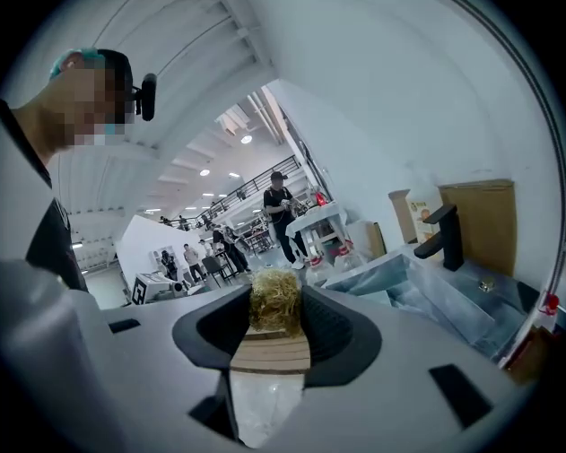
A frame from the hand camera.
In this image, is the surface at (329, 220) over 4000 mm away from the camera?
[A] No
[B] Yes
A
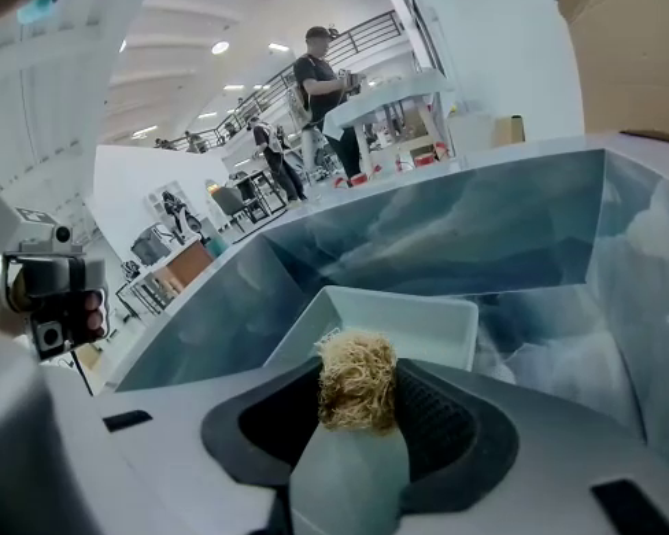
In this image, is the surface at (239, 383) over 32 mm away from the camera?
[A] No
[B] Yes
B
